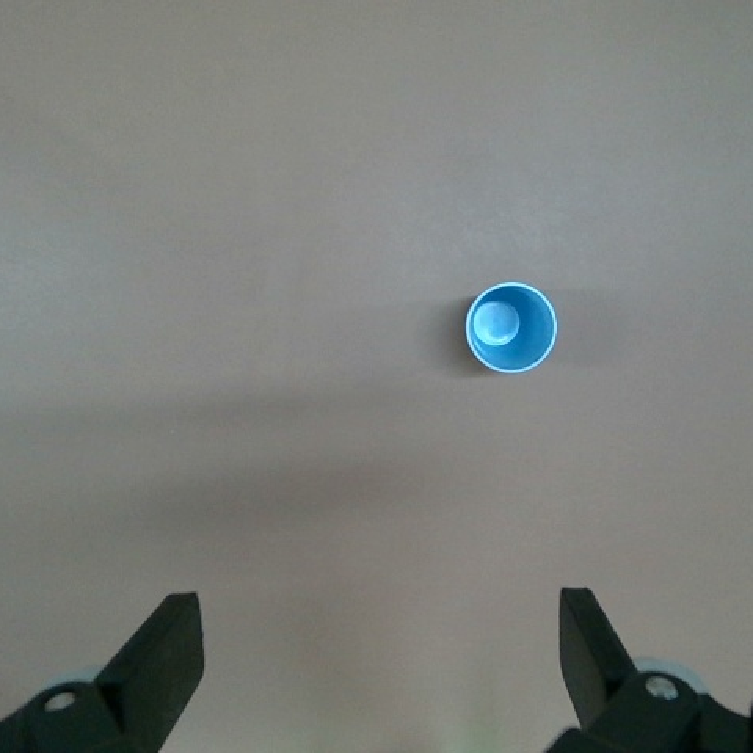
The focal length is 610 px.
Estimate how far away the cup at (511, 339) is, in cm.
58.3
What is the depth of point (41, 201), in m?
0.62
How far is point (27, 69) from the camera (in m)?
0.60
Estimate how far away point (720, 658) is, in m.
0.68
